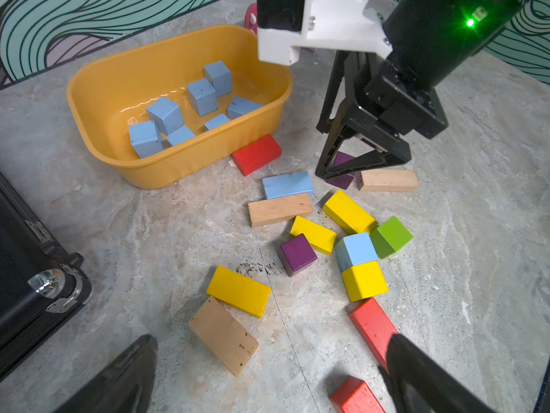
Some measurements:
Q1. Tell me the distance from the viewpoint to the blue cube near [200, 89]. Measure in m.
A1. Approx. 0.318 meters.

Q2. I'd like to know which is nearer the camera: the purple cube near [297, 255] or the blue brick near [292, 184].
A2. The purple cube.

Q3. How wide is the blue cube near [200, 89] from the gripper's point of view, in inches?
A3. Approx. 1.4 inches.

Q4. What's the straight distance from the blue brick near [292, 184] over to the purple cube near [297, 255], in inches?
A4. Approx. 3.6 inches.

